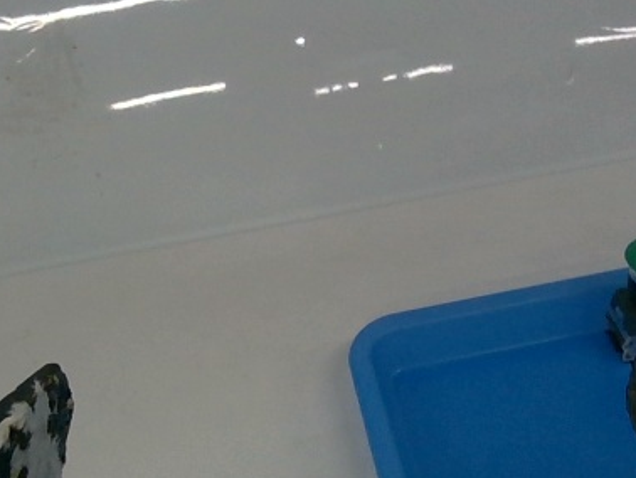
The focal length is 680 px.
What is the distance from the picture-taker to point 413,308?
0.452 metres

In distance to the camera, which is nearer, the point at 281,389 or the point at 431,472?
the point at 431,472

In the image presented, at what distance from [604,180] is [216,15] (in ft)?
1.188

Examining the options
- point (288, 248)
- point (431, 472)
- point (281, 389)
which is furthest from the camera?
point (288, 248)

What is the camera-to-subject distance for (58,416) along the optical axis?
95 mm

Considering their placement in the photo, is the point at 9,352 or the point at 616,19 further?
the point at 616,19

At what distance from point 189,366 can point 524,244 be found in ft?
0.903

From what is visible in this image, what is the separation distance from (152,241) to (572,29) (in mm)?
415

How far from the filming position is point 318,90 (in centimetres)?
58.5

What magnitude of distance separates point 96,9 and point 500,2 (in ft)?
1.115

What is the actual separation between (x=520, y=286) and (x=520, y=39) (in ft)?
0.754

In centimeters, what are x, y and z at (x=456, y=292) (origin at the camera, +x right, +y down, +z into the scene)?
(10.2, 3.9, 50.6)

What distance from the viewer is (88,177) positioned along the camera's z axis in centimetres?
58.6

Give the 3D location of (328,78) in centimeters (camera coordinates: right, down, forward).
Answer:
(0.9, -13.9, 58.3)

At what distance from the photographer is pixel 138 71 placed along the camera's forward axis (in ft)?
1.854

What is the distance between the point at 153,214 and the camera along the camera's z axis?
1.973 ft

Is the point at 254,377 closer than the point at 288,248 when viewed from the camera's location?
Yes

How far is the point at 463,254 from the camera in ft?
1.772

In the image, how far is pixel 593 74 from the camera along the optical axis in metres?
0.608

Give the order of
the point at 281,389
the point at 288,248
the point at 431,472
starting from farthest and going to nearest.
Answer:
the point at 288,248 > the point at 281,389 > the point at 431,472

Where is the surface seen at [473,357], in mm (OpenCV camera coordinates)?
(102, 78, 451)

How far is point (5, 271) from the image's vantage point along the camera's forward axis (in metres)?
0.596

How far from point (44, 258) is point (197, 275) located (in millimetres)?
152
